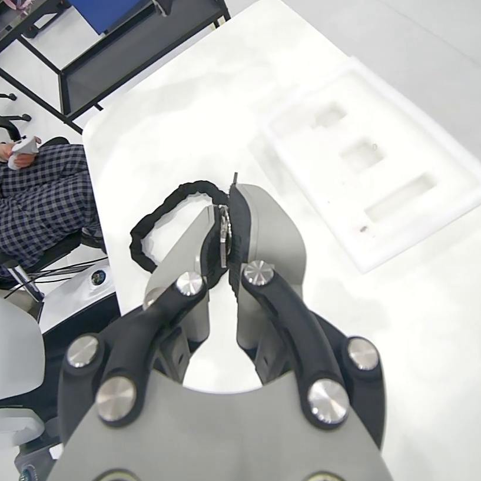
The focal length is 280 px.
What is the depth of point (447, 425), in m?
0.295
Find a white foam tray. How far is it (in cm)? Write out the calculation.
Location: (386, 178)
Edge pixels: (311, 203), (430, 118)
Apparent span = √((430 − 311)² + (203 − 118)²) = 146 px
Physical span ≈ 21.0 cm
Distance from the camera = focal length × physical span ÷ apparent span = 280 × 21.0 ÷ 146 = 40.3 cm
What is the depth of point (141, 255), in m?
0.505
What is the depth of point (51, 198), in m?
0.761
